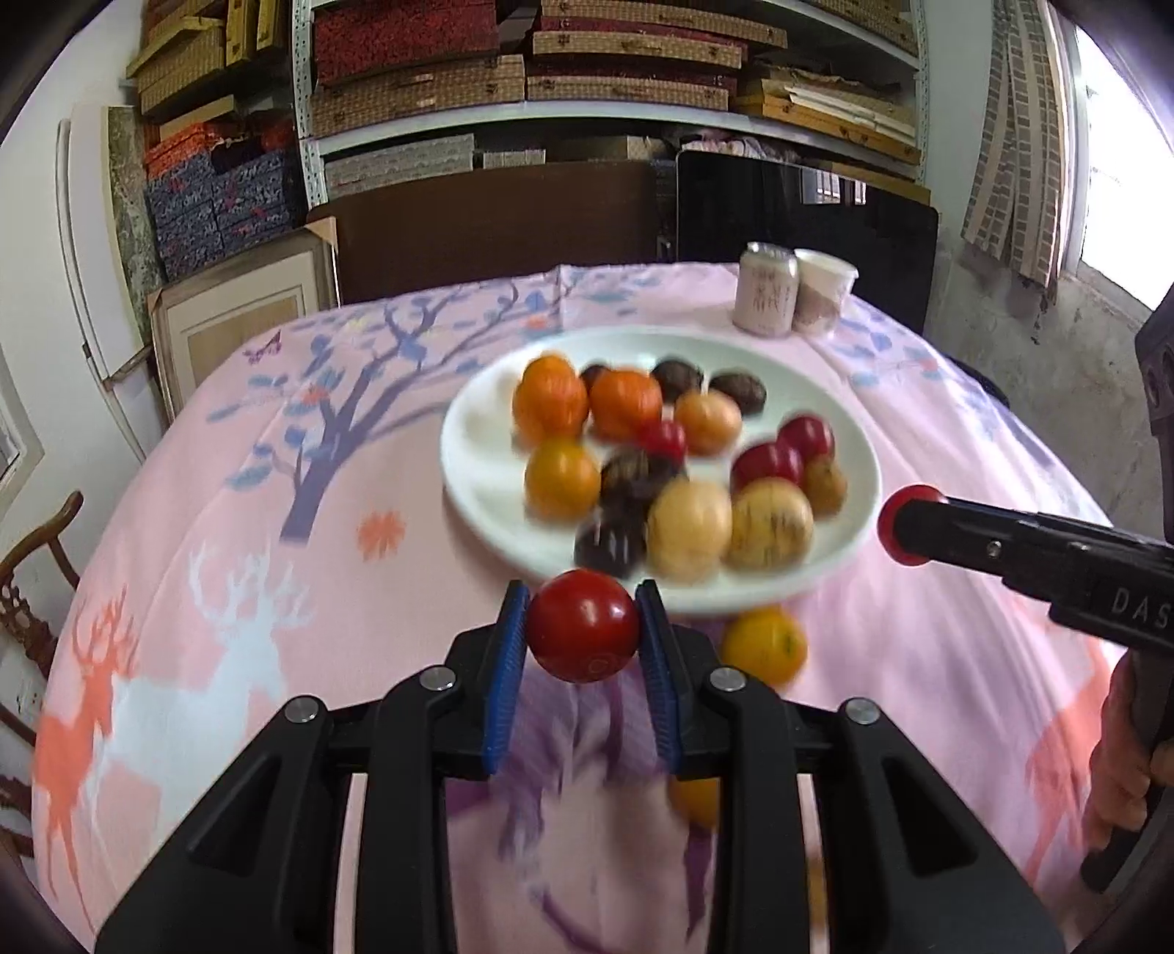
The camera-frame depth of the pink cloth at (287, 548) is 0.22 m.
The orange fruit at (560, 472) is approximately 0.04 m in width.
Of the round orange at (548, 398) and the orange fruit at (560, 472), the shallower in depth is the orange fruit.
